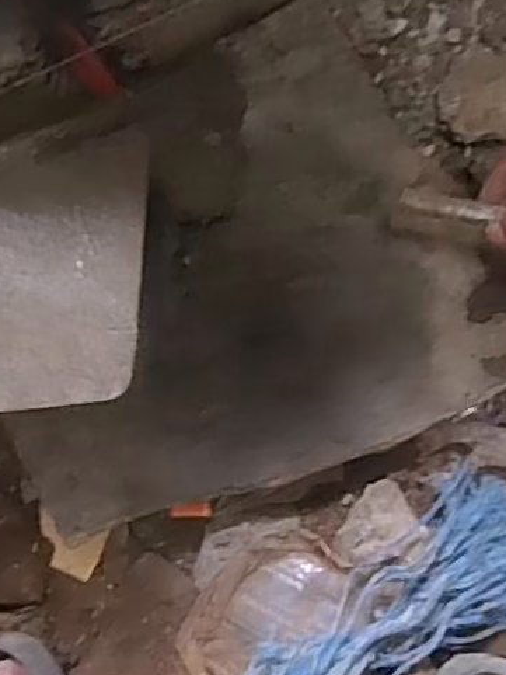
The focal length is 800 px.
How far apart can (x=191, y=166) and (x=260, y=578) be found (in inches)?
13.09

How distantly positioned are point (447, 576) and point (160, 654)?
0.24 metres

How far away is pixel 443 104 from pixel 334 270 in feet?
0.54

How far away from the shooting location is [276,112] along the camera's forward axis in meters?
0.67

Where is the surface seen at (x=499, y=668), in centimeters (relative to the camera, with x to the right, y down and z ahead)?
(18.3, 24.7, 58.8)

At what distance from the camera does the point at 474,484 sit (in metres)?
0.61

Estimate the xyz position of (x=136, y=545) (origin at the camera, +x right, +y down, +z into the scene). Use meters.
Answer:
(-0.100, 0.179, 0.670)

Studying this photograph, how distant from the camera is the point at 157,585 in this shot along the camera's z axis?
0.65 m

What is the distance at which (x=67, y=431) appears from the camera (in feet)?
2.07

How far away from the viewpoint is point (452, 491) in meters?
0.61

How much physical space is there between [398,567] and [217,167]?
0.34 m

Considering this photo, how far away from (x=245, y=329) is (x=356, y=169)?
0.16m

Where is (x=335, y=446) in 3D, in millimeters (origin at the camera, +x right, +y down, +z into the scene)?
(65, 89, 641)

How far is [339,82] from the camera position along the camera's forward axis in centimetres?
67.9

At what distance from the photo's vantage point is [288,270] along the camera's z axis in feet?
2.14

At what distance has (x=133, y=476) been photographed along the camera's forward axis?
0.63 m

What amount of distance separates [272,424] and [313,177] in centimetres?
20.0

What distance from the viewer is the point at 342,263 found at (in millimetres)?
652
